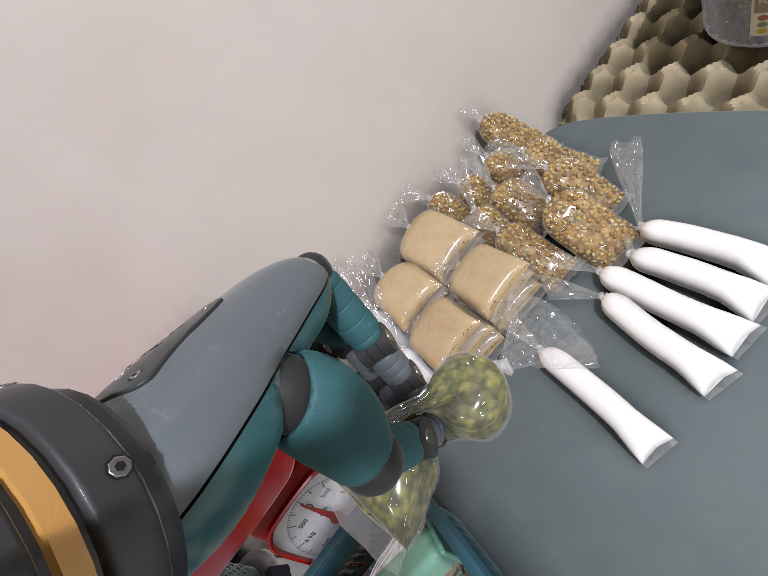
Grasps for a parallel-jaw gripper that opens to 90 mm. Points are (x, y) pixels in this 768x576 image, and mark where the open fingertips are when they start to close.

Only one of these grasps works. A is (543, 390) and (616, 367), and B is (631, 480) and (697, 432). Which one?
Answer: A

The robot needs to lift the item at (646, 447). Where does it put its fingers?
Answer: [[578, 413], [618, 379]]

